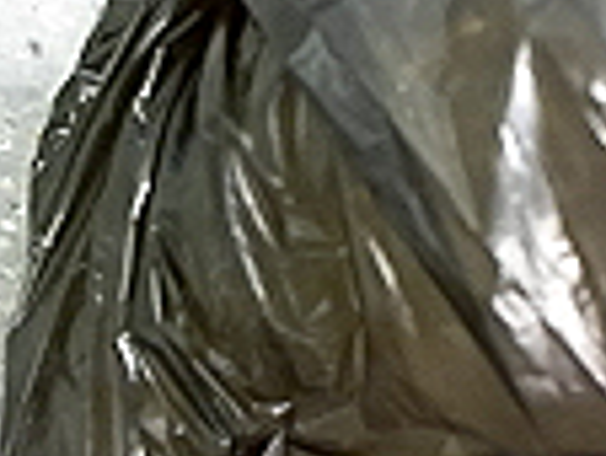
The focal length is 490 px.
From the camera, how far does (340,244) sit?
0.405ft

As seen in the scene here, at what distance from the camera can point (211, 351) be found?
138 millimetres

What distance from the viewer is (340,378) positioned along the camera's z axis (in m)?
0.121

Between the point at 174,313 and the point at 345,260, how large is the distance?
57 millimetres

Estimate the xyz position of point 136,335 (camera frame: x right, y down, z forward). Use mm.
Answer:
(-50, 33, 154)

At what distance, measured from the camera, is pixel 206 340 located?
14.0cm

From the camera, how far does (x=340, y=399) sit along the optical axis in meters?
0.122

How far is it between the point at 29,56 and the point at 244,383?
0.421 feet

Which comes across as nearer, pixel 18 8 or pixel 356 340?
pixel 356 340

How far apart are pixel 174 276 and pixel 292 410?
0.175ft

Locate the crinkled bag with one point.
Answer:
[303, 254]

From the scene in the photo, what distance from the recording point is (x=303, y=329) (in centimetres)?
12.6

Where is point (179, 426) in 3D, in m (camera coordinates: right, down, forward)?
(-0.034, 0.056, 0.140)

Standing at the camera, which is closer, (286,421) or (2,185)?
(286,421)

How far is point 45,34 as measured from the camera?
17.1cm

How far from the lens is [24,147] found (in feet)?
0.564

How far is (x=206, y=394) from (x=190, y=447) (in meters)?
0.015
